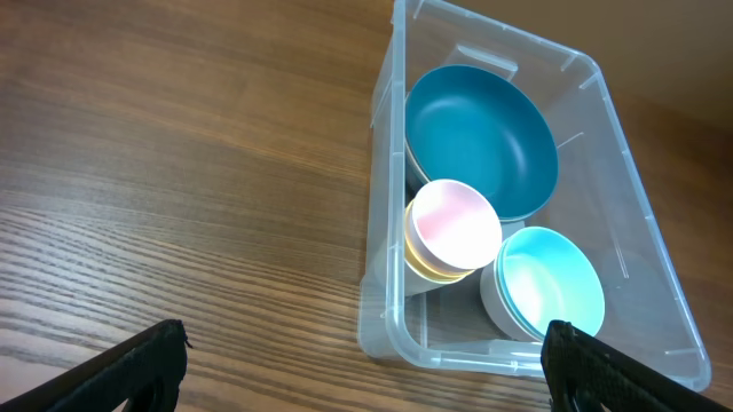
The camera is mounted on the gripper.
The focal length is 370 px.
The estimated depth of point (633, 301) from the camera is 35.9 cm.
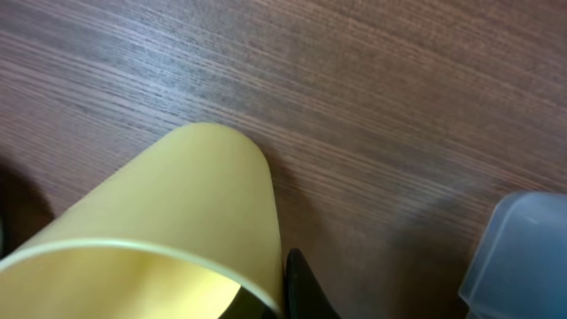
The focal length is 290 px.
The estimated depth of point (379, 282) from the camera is 17.1 cm.
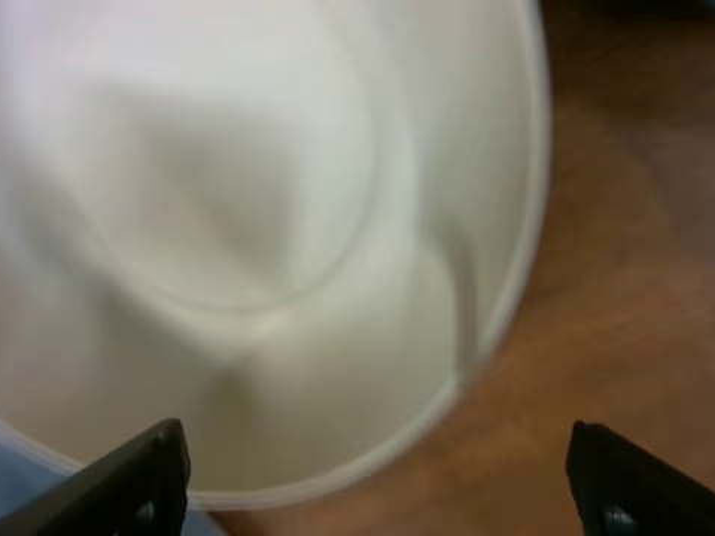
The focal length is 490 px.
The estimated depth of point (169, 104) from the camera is 16.9 cm.
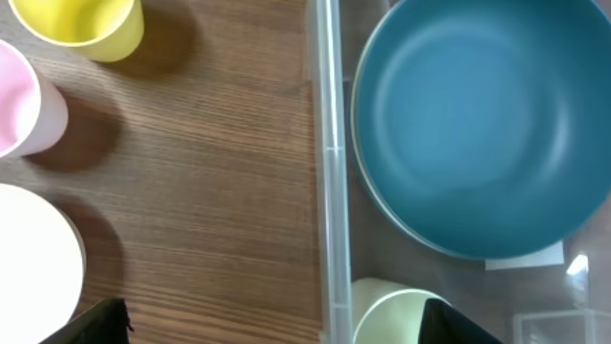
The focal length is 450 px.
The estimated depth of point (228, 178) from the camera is 35.2 cm.
